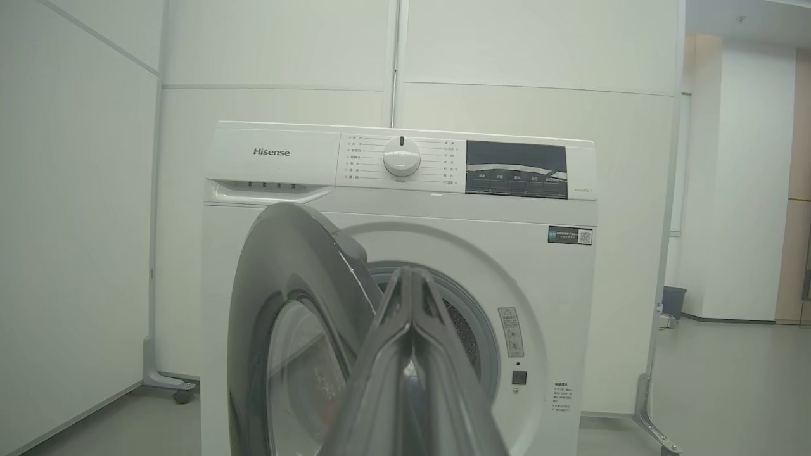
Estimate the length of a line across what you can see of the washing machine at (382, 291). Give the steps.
True size ≈ 56.4 cm
Edges: (202, 288), (591, 295)
Size in pixels = √((591 - 202)² + (295 - 288)²) = 389 px
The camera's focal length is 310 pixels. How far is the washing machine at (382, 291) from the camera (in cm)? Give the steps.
Depth = focal length × true size / size in pixels = 310 × 56.4 / 389 = 44.9 cm
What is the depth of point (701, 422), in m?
1.118
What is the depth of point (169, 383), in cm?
107.4
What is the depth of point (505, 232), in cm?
43.7
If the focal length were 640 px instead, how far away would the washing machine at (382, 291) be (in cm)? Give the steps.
Depth = focal length × true size / size in pixels = 640 × 56.4 / 389 = 92.8 cm
